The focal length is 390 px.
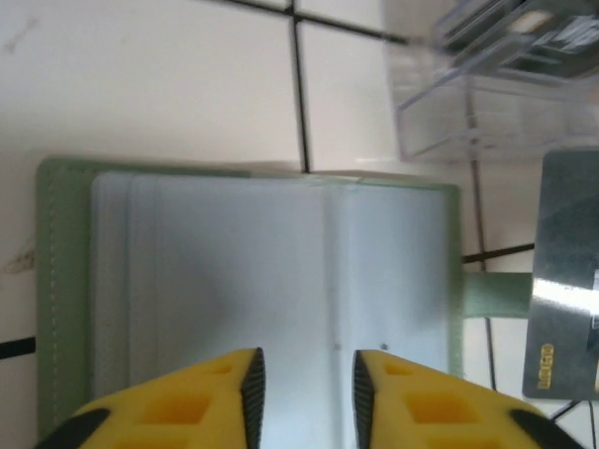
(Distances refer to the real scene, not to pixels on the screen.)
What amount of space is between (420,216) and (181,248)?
9.8cm

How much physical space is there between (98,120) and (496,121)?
0.614 feet

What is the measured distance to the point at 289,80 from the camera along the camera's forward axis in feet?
0.455

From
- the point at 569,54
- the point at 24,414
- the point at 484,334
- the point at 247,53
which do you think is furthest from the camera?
the point at 484,334

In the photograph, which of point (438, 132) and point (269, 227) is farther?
point (438, 132)

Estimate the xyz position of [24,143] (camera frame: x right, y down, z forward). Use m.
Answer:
(-0.069, -0.020, 0.097)

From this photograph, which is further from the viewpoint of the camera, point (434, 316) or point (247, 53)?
point (434, 316)

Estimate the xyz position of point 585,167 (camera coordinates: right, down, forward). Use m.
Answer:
(0.090, -0.018, 0.121)

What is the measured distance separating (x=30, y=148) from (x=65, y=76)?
21 mm

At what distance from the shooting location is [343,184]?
0.140 m

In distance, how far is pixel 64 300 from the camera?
0.098m

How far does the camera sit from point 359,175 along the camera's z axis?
153 millimetres

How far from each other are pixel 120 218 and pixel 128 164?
0.017 meters

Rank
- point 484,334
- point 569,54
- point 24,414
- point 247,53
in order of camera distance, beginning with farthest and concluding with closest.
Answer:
point 484,334
point 569,54
point 247,53
point 24,414

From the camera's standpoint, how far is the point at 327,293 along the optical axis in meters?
0.132

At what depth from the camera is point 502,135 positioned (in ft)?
0.675

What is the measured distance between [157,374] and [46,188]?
5.6 centimetres

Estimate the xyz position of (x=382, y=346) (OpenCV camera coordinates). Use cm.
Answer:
(3.1, 4.6, 14.5)

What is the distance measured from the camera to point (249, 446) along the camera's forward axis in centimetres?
7.7

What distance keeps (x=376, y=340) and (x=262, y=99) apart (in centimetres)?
9.5

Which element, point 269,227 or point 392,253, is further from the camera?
point 392,253

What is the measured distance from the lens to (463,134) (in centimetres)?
18.9

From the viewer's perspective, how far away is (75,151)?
103 millimetres
